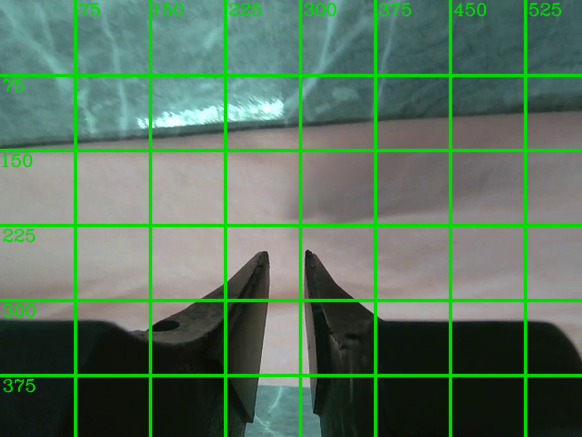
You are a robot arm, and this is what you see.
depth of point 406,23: 11.1 cm
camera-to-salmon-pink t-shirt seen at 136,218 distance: 18.4 cm
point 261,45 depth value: 12.1 cm
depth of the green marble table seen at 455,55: 11.5 cm
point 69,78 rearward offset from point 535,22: 3.2 cm
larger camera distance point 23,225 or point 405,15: Point 23,225
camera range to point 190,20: 11.9 cm
